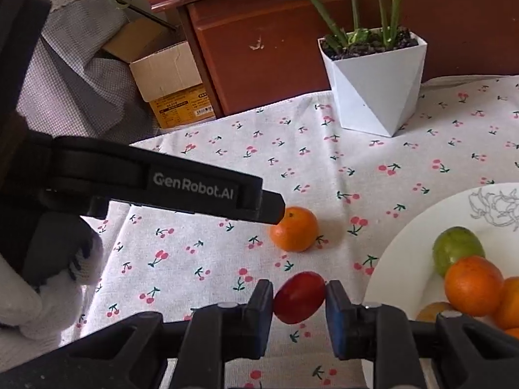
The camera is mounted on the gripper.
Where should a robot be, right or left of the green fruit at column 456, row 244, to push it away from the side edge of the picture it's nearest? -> right
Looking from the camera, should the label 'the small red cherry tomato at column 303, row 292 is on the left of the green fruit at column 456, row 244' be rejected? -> no
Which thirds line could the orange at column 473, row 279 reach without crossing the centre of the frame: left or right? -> right
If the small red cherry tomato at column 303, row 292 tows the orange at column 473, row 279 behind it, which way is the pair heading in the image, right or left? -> left
